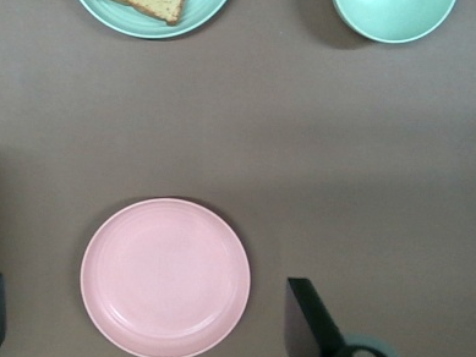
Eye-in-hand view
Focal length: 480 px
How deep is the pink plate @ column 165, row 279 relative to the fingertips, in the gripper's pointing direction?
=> Approximately 395 mm.
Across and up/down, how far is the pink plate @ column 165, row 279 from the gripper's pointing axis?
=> Left 3 mm, down 161 mm.
